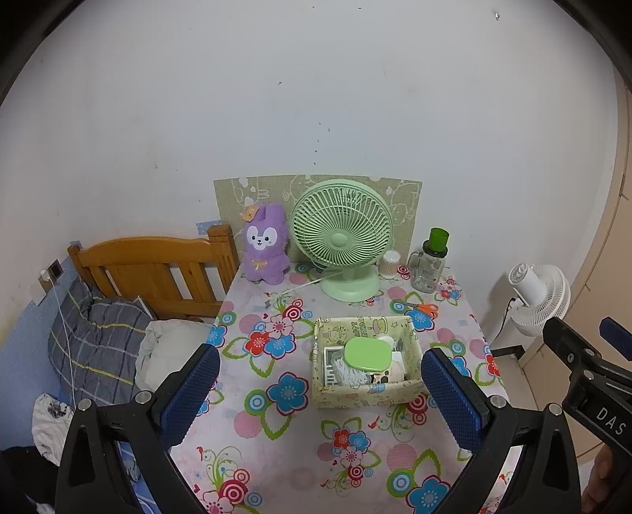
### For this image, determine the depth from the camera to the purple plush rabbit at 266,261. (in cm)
About 66.0 centimeters.

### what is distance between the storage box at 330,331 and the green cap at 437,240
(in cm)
About 35.7 centimeters.

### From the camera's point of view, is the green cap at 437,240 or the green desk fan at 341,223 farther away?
The green cap.

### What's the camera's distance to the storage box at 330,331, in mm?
About 486 millimeters.

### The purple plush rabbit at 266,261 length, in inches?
About 8.7 inches.

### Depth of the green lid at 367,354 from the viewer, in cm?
About 43.8 centimeters.

